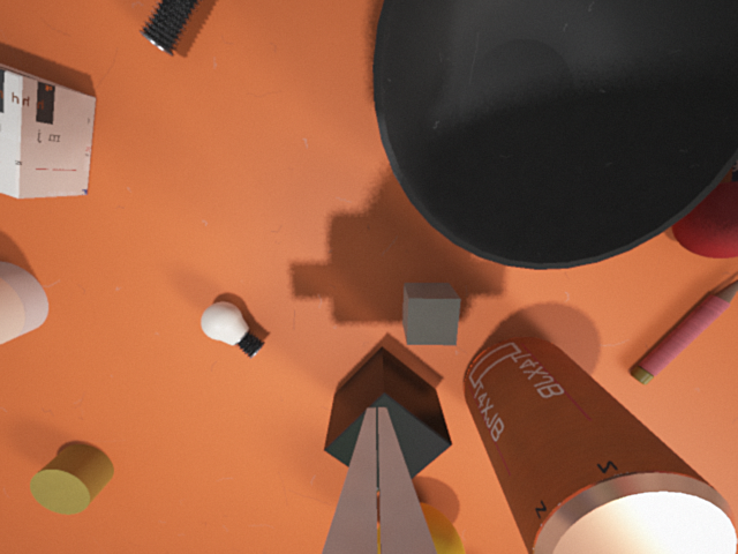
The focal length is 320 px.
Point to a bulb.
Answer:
(230, 328)

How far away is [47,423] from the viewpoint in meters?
0.24

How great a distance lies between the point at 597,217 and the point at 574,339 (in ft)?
0.30

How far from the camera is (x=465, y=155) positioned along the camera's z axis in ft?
0.58

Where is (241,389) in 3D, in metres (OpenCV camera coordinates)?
(-0.090, 0.080, 0.230)

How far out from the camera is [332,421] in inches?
7.81

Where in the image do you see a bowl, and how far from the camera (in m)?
[556, 119], 0.173 m

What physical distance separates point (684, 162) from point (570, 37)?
0.08m

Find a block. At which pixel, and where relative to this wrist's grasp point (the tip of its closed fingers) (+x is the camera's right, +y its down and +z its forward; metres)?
(430, 314), offset (0.031, -0.040, 0.032)

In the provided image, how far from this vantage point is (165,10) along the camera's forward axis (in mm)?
148

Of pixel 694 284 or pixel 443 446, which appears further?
pixel 694 284

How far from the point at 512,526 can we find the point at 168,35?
397 millimetres

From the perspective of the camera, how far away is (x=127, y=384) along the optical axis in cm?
23.0

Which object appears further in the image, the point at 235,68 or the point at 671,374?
the point at 671,374

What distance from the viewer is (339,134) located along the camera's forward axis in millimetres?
181

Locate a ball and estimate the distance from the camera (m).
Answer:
(712, 224), 0.161 m

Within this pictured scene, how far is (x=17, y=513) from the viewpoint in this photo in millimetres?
267

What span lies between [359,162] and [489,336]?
139 mm

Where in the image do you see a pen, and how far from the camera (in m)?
(684, 334), 0.203 m

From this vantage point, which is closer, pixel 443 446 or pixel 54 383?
pixel 443 446

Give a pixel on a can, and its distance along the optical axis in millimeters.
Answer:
(586, 462), 123 millimeters

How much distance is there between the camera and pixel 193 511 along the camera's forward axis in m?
0.26

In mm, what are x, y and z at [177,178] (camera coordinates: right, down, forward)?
(-112, -57, 189)
